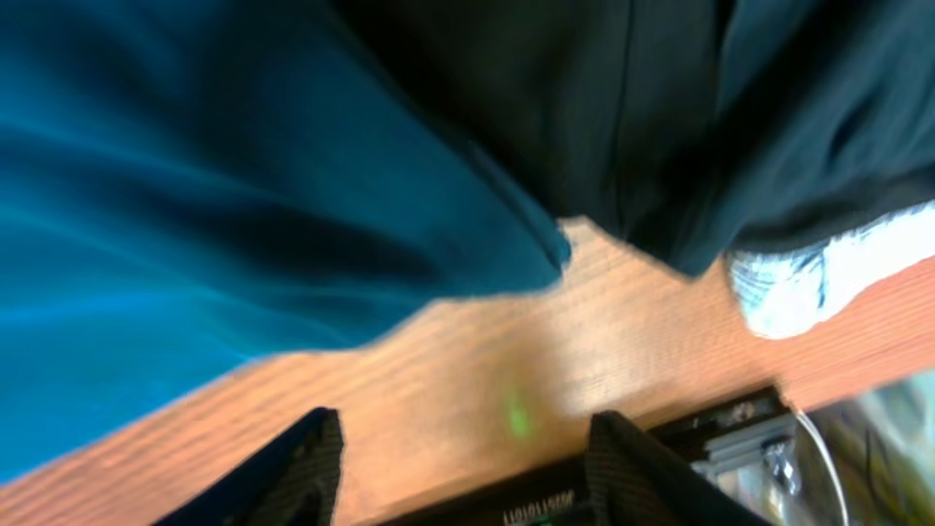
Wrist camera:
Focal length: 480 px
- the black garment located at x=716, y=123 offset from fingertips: right: 6.2 cm / up: 5.4 cm / forward: 4.8 cm
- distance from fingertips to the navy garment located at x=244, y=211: 8.4 cm
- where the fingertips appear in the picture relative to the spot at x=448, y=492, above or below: above
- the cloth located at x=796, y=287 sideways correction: right: 11.8 cm
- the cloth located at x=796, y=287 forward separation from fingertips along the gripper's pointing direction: 7.7 cm
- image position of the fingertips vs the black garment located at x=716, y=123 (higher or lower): lower
